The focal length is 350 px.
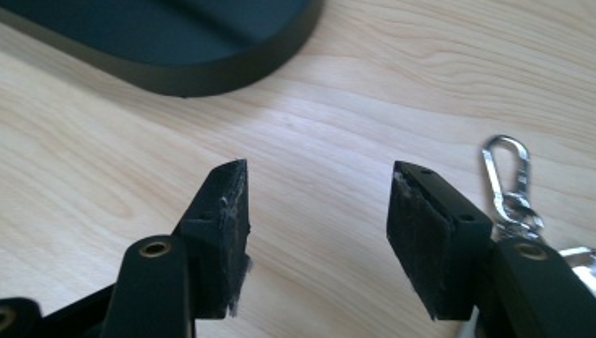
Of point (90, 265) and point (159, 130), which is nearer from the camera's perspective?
point (90, 265)

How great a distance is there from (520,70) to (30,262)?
27.2 cm

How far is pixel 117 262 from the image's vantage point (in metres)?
0.165

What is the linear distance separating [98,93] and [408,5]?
0.184 metres

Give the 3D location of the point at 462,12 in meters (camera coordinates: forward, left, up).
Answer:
(0.209, -0.096, 0.091)

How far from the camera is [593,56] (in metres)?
0.199

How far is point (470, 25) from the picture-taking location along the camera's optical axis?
20.6 centimetres

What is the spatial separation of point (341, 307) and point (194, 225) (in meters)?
0.111

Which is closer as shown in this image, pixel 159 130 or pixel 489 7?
pixel 159 130

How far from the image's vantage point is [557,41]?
0.665 feet

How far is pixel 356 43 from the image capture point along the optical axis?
202 mm

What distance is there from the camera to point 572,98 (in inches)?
7.52

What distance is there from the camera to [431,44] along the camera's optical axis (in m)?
0.202

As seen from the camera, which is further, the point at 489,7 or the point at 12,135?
the point at 489,7

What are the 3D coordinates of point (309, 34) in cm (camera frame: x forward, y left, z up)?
(19.8, -0.6, 7.5)

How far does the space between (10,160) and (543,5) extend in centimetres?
30.9

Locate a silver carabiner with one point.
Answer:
(509,181)

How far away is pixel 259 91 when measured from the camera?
0.631ft
